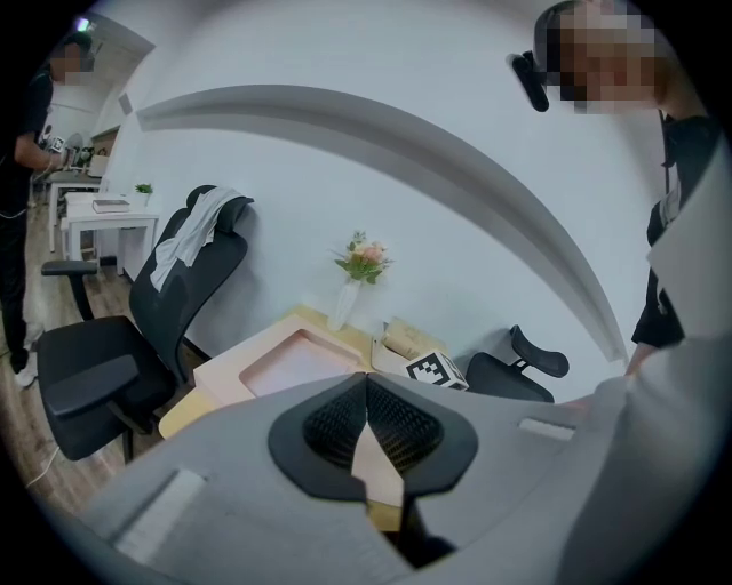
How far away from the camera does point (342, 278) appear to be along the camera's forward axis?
683 millimetres

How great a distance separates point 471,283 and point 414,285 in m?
0.25

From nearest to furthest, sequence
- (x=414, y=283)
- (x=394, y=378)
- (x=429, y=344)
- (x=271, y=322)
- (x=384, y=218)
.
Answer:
(x=394, y=378) → (x=429, y=344) → (x=384, y=218) → (x=414, y=283) → (x=271, y=322)

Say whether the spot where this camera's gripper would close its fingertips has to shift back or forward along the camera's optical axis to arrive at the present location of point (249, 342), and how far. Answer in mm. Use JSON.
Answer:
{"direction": "forward", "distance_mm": 223}

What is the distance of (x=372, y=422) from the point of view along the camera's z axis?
0.10 m

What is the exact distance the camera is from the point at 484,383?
0.62 metres

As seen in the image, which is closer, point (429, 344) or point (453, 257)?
point (429, 344)

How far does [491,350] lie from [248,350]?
0.98m

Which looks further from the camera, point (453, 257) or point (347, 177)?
point (453, 257)

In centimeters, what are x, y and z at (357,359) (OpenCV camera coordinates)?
(-3.1, 20.7, 49.3)

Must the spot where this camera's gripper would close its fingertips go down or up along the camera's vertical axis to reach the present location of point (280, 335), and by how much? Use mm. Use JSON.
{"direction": "down", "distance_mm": 61}

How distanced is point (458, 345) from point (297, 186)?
38.65 inches

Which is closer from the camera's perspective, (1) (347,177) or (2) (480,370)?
(1) (347,177)

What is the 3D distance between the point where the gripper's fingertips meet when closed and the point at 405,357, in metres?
0.44

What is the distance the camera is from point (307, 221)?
633mm

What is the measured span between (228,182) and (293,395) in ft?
3.25

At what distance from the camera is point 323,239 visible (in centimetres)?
64.9

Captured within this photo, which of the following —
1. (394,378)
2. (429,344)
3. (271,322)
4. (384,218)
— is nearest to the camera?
(394,378)

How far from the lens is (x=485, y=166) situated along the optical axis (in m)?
0.44

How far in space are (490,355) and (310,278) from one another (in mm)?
880

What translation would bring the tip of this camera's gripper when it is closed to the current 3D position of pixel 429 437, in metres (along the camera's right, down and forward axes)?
(0.017, 0.007, -0.054)

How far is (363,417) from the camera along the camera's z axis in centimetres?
9.8

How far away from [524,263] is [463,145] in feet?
1.86

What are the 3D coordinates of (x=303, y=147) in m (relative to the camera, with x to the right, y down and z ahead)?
(-0.260, -0.581, 0.558)

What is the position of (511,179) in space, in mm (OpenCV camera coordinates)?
(485, -373, 418)

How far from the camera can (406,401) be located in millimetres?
71

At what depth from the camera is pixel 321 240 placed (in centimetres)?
64.9
